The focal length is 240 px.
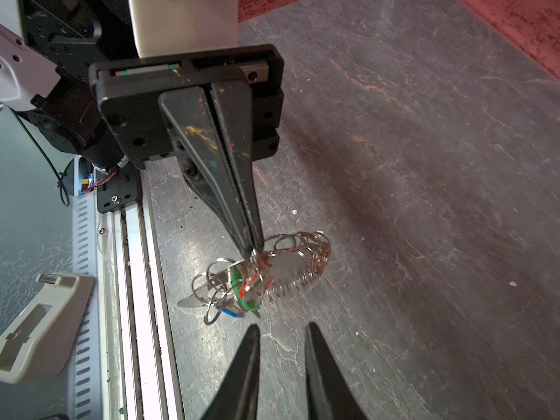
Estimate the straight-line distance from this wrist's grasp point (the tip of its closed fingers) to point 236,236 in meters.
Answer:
0.046

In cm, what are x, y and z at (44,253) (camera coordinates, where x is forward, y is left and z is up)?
(37.3, 37.3, -6.4)

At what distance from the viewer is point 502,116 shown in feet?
1.254

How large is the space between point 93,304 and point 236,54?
0.377m

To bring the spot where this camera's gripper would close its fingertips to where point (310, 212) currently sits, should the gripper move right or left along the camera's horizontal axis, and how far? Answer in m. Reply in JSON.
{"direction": "right", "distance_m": 0.048}

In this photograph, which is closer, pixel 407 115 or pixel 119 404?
pixel 119 404

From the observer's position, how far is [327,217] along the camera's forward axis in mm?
351

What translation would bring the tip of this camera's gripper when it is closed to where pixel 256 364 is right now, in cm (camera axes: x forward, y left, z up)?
(-0.8, 0.7, -0.5)

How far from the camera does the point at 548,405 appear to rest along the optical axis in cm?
25.3

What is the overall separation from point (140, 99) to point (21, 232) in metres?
0.464

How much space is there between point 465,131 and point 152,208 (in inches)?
20.45

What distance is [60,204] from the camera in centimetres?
40.4

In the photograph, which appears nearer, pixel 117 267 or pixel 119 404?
pixel 119 404

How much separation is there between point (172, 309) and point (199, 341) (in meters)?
0.056

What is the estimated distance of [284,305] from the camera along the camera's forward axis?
0.313 m

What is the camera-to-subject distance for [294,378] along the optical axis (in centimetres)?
28.3

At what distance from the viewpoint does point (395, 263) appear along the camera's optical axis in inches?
12.53

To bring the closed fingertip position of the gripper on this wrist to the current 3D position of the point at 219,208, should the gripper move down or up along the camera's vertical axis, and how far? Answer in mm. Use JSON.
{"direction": "up", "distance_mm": 49}

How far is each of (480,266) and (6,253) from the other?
702mm

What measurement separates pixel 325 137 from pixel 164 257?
0.314 m

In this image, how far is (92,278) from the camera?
343 mm

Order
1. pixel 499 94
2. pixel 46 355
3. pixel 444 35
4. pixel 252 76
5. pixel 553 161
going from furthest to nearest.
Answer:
1. pixel 444 35
2. pixel 499 94
3. pixel 553 161
4. pixel 46 355
5. pixel 252 76

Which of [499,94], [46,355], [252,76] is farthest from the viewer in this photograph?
[499,94]

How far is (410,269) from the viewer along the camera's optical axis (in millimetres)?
314

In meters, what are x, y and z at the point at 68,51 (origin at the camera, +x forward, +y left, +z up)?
(0.176, 0.162, 0.113)

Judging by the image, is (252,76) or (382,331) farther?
(382,331)

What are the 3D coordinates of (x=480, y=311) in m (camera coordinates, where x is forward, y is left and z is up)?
(0.289, -0.242, -0.114)
